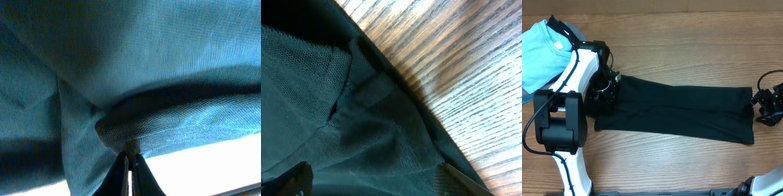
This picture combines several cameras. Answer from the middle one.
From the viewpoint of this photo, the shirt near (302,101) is 11.7 cm away.
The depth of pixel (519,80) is 9.9 cm.
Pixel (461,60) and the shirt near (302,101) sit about 9.3 cm from each other.
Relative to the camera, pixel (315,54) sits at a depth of 9.8 cm.
